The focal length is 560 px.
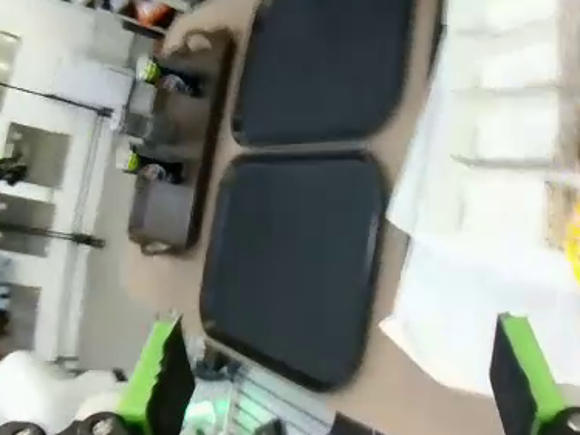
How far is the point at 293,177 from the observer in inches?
27.07

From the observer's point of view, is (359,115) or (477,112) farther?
(359,115)

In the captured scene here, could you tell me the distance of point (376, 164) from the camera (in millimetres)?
568

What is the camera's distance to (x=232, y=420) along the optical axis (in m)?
0.980

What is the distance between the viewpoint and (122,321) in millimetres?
3518

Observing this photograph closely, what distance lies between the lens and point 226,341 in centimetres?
74.1

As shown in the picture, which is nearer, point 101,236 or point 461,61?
point 461,61

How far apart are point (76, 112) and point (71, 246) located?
102.8cm

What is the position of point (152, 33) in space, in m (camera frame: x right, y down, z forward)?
(-1.024, -1.329, 3.872)

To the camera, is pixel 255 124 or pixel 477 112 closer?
pixel 477 112

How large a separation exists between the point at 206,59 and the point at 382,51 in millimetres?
457

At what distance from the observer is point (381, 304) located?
538 mm

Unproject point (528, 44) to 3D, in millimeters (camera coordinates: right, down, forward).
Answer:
(177, -128, 378)

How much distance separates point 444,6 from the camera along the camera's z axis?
51.6 cm

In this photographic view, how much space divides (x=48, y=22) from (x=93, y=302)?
216.2cm

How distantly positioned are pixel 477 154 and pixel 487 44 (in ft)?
0.295

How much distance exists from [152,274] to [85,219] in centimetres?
340.4

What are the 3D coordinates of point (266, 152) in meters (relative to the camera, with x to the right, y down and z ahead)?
(-0.031, -0.086, 0.744)

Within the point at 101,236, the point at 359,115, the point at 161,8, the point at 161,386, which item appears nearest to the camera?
the point at 161,386

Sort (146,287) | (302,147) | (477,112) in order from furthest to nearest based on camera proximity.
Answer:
(146,287) → (302,147) → (477,112)

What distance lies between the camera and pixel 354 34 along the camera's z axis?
0.635m

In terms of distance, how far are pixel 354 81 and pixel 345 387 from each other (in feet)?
1.105

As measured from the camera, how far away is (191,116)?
967 millimetres
